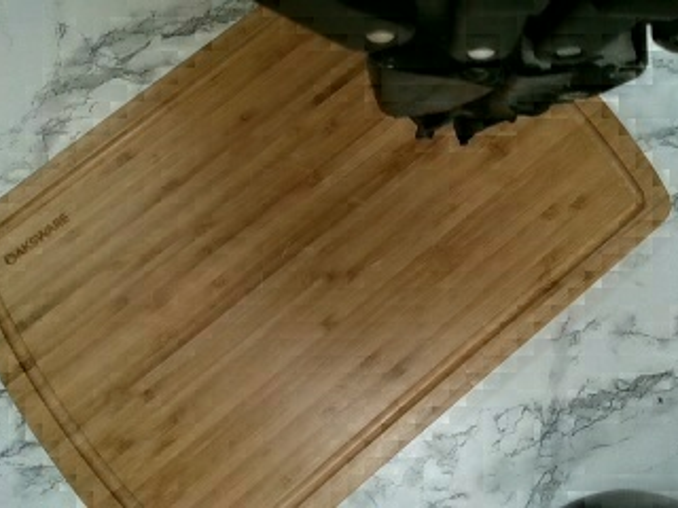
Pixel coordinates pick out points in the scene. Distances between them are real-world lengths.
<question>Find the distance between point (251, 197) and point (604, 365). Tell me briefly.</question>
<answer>About 10.0 inches apart.</answer>
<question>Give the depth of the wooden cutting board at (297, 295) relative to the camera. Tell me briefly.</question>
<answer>Depth: 16.7 inches.</answer>
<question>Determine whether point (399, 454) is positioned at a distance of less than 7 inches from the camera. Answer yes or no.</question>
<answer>no</answer>
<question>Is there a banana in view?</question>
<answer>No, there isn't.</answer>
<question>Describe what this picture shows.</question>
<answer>A wooden cutting board with a groove around its edge lies on a white and grey marble-patterned surface, with a black gripper reaching in from the top.</answer>
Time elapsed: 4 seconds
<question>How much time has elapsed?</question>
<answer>4 seconds</answer>
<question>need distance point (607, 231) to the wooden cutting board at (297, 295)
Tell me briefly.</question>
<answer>It's about 8.1 inches.</answer>
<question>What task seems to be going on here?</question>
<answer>Unclear; the gripper is over an empty board</answer>
